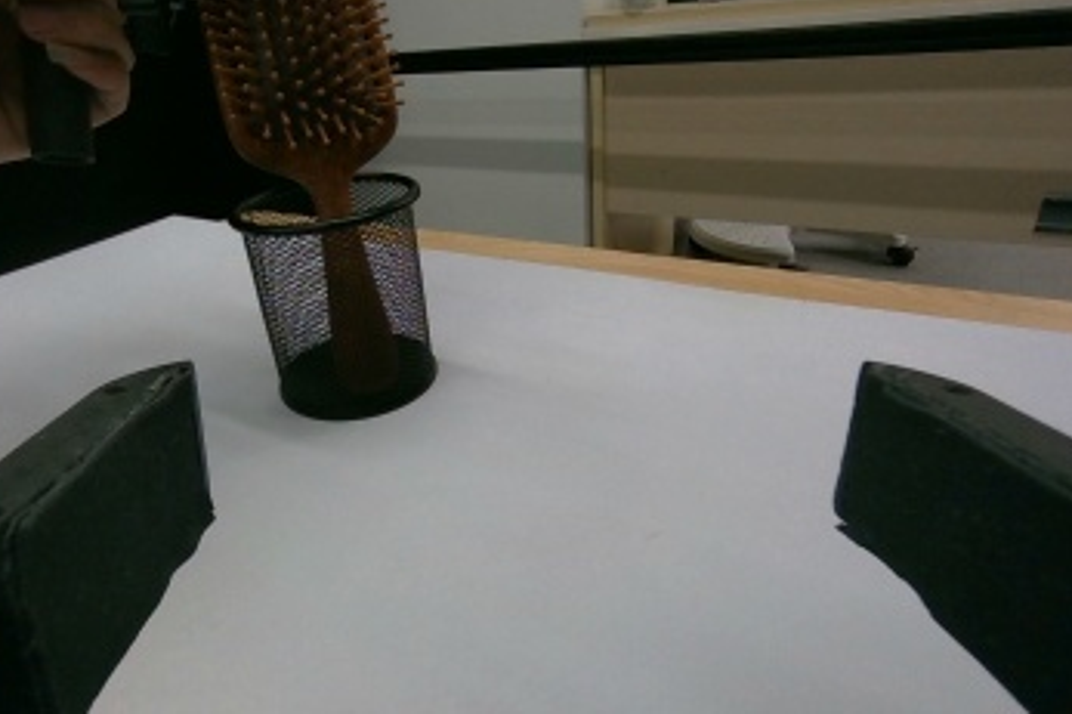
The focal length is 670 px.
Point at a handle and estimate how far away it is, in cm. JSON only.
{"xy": [57, 109], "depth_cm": 26.9}
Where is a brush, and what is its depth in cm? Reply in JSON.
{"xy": [288, 23], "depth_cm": 28.9}
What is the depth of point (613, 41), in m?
1.104
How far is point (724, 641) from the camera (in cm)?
19.9
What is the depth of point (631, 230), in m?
1.735
